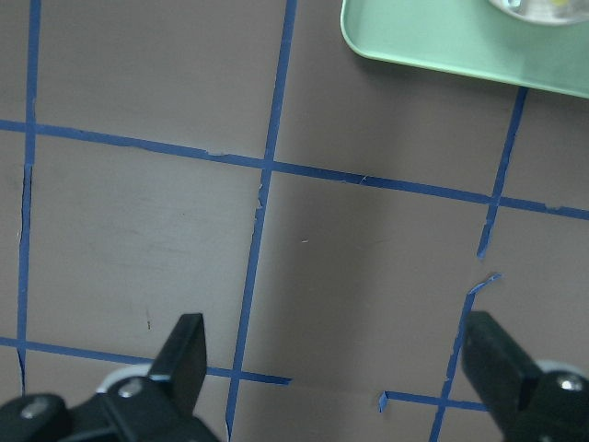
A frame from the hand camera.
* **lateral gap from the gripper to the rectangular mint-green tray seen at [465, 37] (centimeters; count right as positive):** +14
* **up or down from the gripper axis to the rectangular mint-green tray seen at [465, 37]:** up
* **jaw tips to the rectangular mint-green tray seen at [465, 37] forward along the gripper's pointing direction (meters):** 0.29
